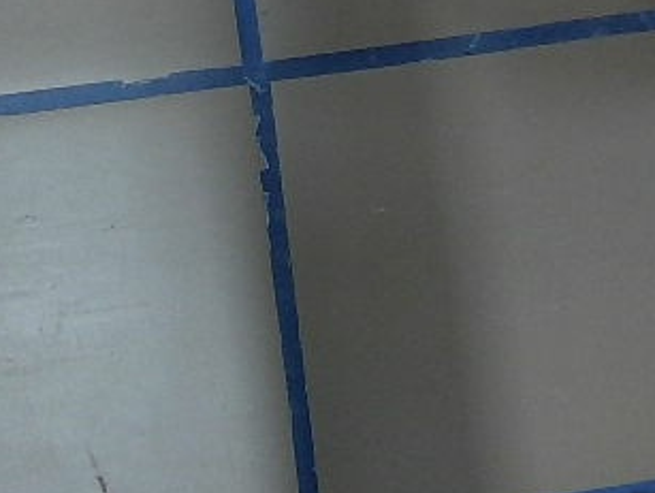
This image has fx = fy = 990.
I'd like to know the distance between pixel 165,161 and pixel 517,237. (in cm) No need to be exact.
Just about 18 cm.
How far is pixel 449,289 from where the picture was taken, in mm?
Close to 497 mm.
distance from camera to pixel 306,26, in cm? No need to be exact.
Pixel 306,26 sits about 46 cm away.
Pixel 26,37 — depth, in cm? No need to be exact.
That's 44 cm.
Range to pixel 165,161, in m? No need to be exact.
Maybe 0.46 m.
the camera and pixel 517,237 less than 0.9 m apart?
Yep
